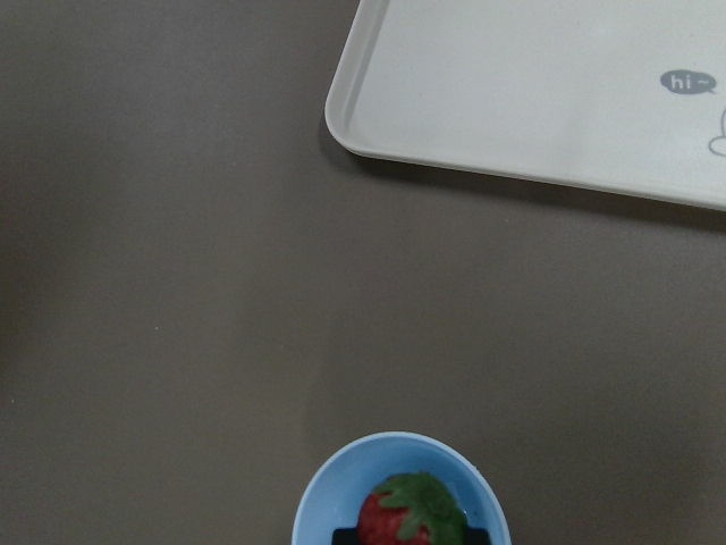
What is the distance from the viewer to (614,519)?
0.785 ft

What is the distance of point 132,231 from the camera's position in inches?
13.67

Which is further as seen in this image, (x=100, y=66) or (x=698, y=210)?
(x=100, y=66)

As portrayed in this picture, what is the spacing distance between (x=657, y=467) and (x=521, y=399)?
0.07m

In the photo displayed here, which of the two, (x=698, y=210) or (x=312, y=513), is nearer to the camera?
(x=312, y=513)

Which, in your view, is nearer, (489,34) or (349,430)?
(349,430)

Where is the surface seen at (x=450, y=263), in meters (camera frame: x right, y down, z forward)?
(0.048, -0.004, 0.293)

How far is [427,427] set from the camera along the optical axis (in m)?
0.27

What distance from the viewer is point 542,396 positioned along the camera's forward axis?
0.26 meters

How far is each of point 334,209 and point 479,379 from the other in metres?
0.13

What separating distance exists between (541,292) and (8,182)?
0.38 metres

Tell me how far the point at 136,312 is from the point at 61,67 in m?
0.22

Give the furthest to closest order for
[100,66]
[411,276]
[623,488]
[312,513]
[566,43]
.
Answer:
[100,66] > [566,43] > [411,276] > [623,488] > [312,513]

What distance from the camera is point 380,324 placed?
11.47 inches

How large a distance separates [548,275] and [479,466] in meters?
0.10

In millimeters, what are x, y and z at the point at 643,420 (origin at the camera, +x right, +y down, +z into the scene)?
(133, 71, 249)

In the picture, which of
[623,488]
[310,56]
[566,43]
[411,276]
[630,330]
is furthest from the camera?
[310,56]

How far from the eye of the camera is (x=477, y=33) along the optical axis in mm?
334

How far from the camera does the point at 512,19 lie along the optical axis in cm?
33.2

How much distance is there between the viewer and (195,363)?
12.14 inches

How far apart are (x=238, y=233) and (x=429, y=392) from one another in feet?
0.50

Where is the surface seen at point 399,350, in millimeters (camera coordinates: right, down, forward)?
(19, 43, 285)

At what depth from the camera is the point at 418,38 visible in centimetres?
34.3
